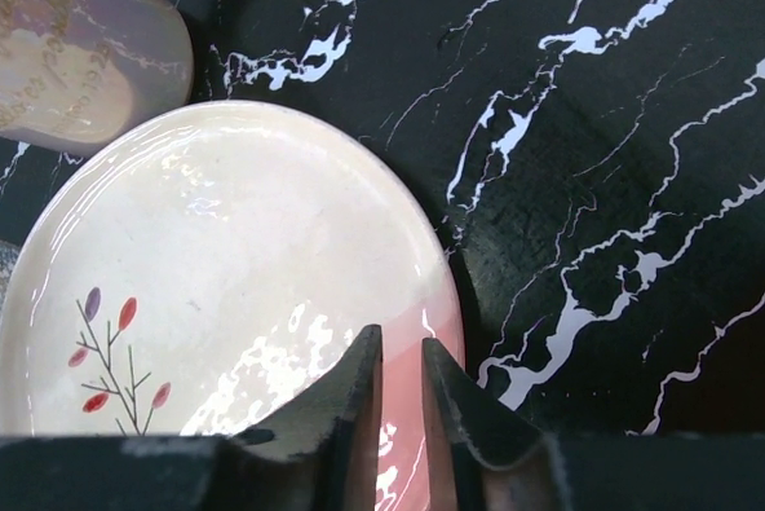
<question>Does the part of the speckled plate at (x=212, y=260) fall inside the left half of the frame?
1: yes
2: no</question>
<answer>1: yes</answer>
<question>Suppose the mauve cup at (x=89, y=60) gets nudged to the right in the picture; would it end up more centred?
1: yes
2: no</question>
<answer>1: yes</answer>
<question>After exchanging the two side halves of this picture, would the right half contain the mauve cup at (x=89, y=60)?
1: no
2: yes</question>
<answer>2: yes</answer>
